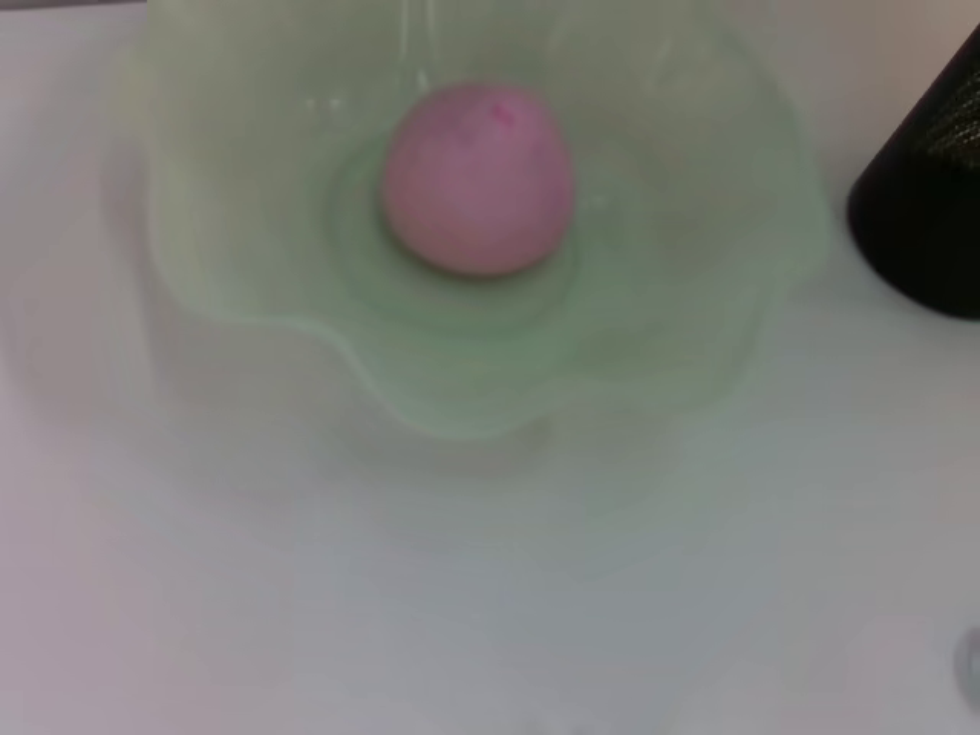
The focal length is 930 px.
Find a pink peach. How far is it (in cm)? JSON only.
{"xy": [480, 179], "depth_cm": 28.9}
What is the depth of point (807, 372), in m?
0.334
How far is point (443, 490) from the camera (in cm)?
28.4
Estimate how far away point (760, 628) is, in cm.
28.0
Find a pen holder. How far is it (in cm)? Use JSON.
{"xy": [927, 213], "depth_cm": 33.6}
